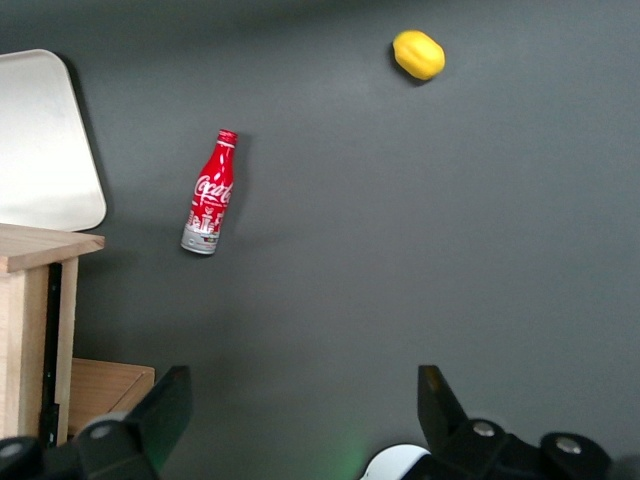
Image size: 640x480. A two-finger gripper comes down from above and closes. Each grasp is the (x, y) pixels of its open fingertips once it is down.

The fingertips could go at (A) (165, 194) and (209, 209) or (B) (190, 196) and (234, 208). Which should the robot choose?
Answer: B

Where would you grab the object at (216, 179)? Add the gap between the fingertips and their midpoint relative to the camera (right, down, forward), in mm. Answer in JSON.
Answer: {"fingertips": [[192, 185], [236, 200]], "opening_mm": 71, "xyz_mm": [-169, -73, 592]}

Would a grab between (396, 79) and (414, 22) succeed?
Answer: Yes

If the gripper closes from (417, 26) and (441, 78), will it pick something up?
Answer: Yes

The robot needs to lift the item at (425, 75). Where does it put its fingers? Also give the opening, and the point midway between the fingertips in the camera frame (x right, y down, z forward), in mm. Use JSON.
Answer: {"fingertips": [[403, 78], [430, 36]], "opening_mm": 72, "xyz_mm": [138, -274, 573]}

